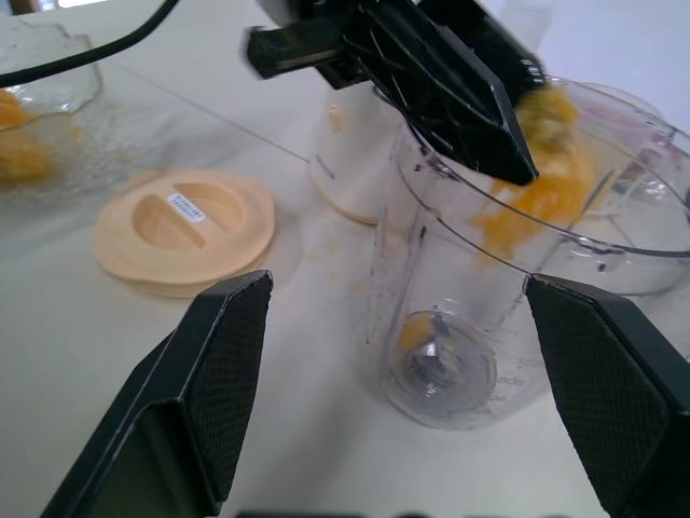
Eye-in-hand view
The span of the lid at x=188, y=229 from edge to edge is 127 mm.
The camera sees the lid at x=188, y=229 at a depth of 321 mm.
